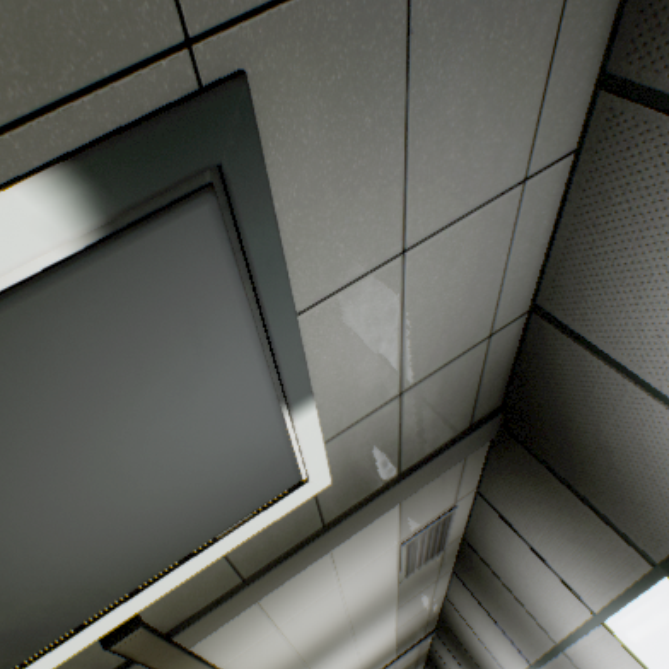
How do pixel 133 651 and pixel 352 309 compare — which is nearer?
pixel 352 309

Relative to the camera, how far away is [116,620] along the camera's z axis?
2102 mm

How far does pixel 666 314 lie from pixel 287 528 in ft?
5.71

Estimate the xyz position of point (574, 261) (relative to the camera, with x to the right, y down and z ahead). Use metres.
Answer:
(0.87, -0.27, 2.19)

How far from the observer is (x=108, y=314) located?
1.16 metres

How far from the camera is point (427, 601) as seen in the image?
6.13 m

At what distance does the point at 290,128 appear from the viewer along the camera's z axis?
1.18 m

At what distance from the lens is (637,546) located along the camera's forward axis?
2.85 meters

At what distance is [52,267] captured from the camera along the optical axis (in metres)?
1.01

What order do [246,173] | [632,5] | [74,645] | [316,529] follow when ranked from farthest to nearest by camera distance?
[316,529] → [74,645] → [632,5] → [246,173]

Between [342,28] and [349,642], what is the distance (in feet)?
17.7

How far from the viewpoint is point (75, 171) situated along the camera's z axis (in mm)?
917

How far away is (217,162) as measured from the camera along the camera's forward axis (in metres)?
1.09

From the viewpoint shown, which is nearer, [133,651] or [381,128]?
[381,128]

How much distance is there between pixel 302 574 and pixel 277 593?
0.18m

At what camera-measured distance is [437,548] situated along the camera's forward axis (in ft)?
15.1

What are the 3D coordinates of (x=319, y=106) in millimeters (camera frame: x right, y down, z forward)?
(-39, -492, 1195)

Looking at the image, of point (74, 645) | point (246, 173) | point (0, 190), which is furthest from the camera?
point (74, 645)

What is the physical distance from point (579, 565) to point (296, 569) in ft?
5.50

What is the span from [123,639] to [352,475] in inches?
48.4

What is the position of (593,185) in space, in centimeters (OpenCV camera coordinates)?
(83, -49, 195)

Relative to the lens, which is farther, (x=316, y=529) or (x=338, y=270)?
(x=316, y=529)

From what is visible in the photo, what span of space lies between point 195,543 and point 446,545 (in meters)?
3.10
